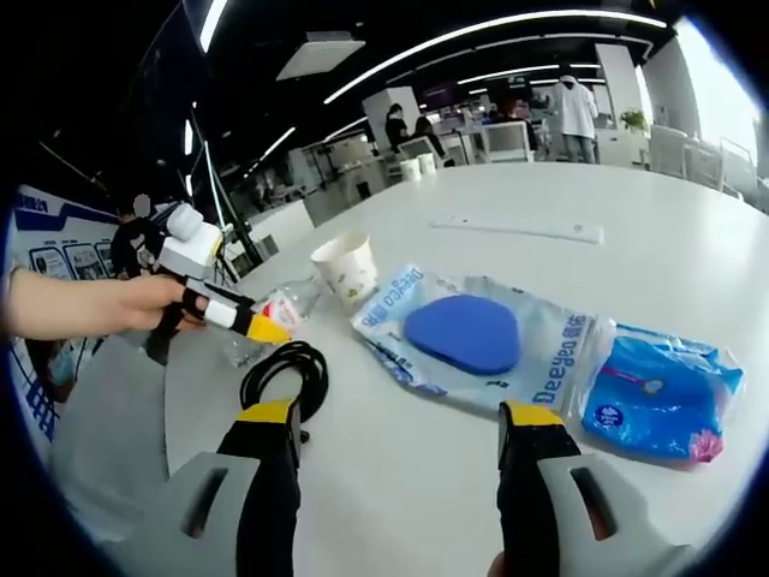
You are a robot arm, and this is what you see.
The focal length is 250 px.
Provide the 3D position vector of the cup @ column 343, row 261 in the camera's frame, axes x forward, y left, z up, in centimetres. Answer: (24.5, 5.3, 3.1)
In the camera's frame, with x forward, y left, z up, what is the (x, y, z) position of the long white power strip in centimetres? Answer: (28.1, -26.4, 8.4)
